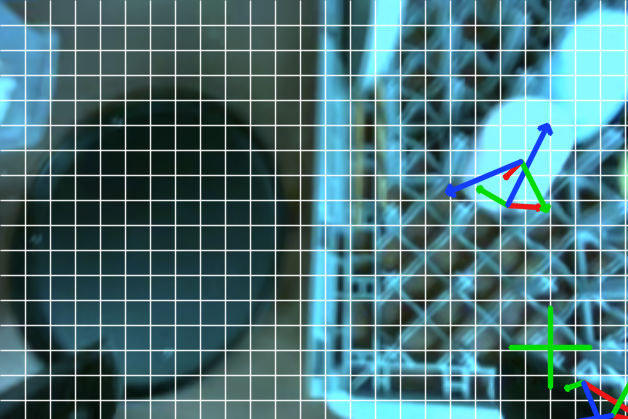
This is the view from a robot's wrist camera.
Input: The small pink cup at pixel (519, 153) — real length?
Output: 0.101 meters
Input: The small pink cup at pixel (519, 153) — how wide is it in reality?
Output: 0.065 meters
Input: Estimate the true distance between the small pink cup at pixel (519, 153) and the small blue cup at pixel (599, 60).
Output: 0.088 meters
